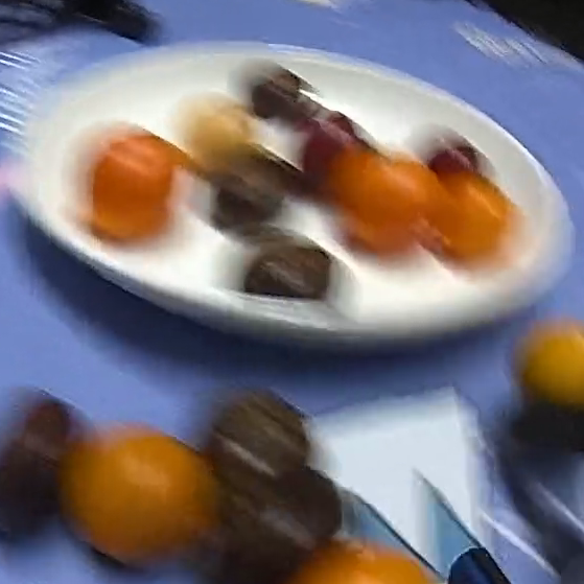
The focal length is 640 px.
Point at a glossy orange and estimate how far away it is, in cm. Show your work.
Location: (131, 184)
Opposite edges: (90, 178), (173, 195)
Apparent size = √((173 - 90)² + (195 - 178)²) = 85 px
Real size ≈ 3.4 cm
Distance from the camera = focal length · real size / apparent size = 640 · 3.4 / 85 = 25.6 cm
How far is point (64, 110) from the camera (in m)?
0.301
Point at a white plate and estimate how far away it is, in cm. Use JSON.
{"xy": [61, 142], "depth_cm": 29.1}
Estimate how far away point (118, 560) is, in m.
0.178
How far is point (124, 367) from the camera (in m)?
0.228
